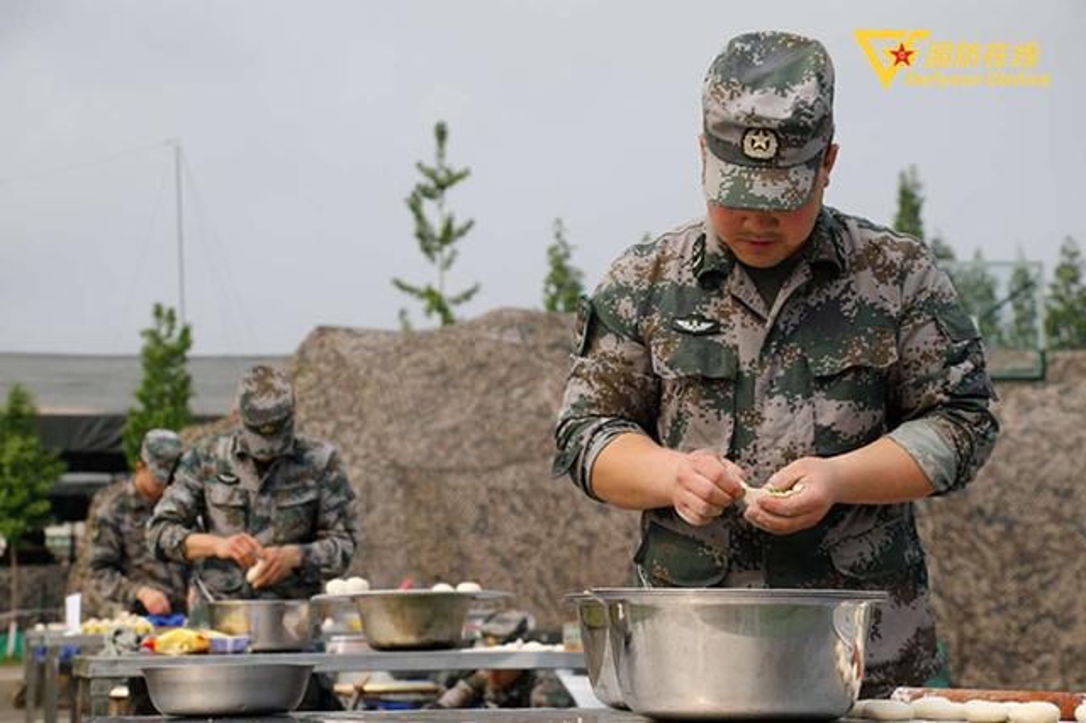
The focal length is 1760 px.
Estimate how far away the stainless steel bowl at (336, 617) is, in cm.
722.5
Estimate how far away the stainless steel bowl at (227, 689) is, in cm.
244.3
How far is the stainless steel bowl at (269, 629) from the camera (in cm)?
514.1
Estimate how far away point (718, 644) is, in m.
1.938
